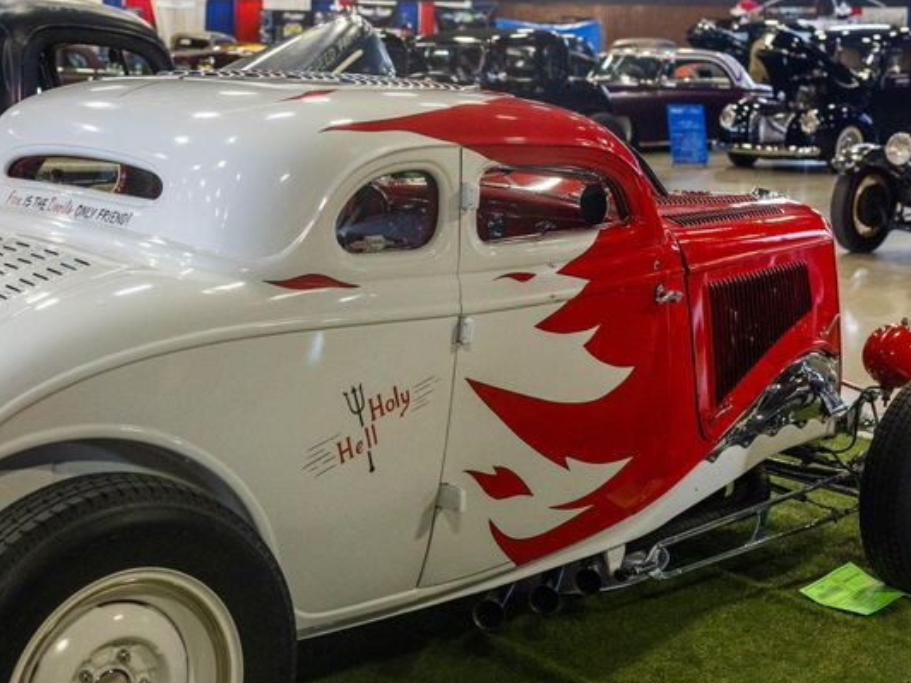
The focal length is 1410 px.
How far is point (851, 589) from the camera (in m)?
4.418
